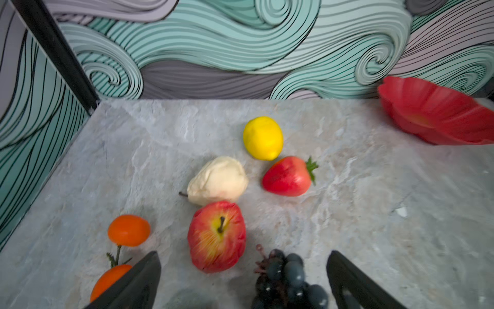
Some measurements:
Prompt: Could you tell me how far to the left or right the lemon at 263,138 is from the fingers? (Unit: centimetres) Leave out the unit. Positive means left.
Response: -3.2

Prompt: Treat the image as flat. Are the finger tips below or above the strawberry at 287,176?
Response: below

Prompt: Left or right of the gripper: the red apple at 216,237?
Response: left

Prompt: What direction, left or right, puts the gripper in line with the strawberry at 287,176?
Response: right

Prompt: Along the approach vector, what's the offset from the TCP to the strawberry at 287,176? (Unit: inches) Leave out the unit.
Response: 6.0

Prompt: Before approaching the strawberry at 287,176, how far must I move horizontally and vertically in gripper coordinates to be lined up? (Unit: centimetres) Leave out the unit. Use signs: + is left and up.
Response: -6.3, -5.0

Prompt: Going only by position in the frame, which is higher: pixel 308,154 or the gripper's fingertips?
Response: pixel 308,154

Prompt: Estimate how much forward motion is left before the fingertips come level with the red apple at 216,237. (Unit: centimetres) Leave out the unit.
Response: 5.8

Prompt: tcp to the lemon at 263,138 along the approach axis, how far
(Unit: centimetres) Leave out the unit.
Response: 20.6

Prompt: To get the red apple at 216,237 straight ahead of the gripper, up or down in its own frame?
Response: down

